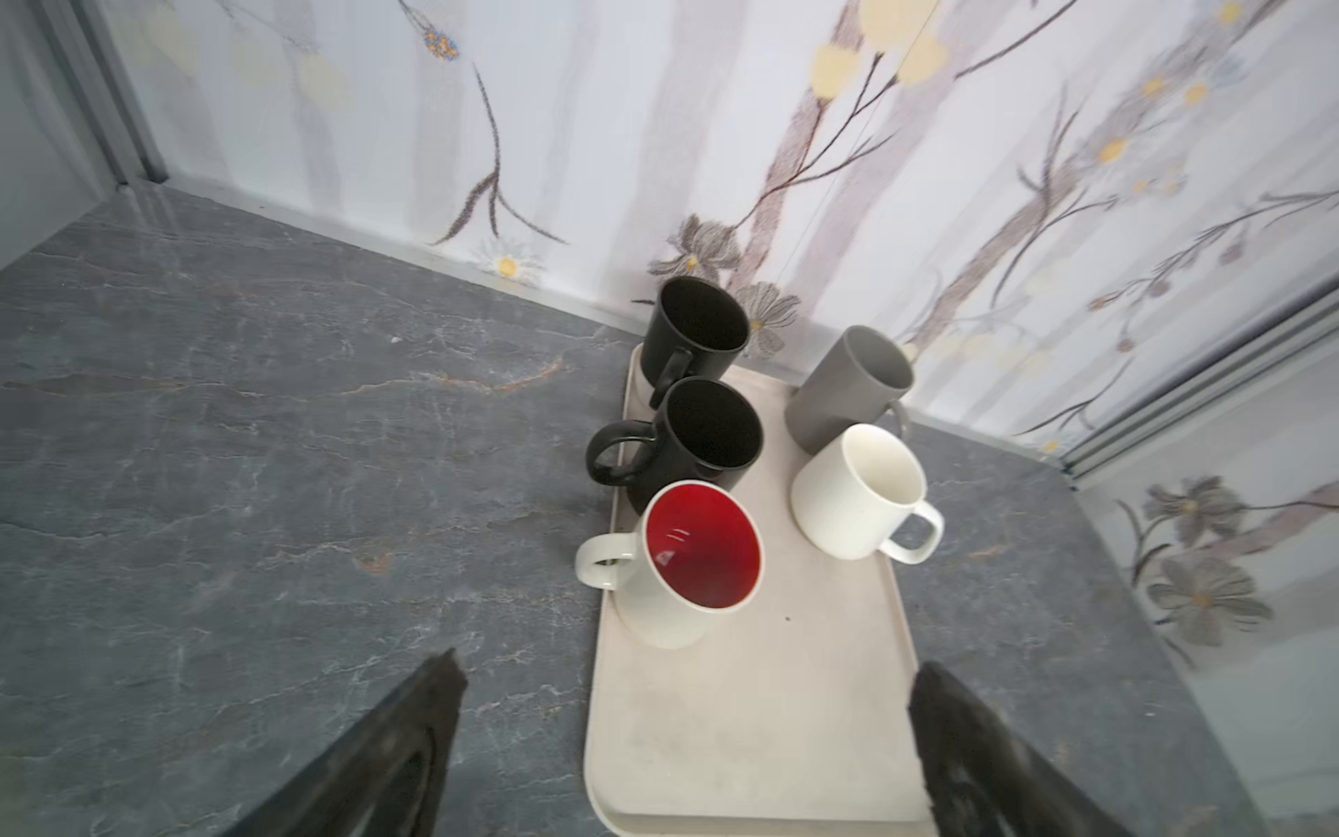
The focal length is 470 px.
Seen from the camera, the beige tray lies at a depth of 31.9 cm.
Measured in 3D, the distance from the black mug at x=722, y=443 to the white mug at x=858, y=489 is 11.4 cm.
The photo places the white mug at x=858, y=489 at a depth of 37.7 cm.
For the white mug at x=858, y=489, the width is 11.2 cm.
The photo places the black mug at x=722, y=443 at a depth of 37.8 cm.
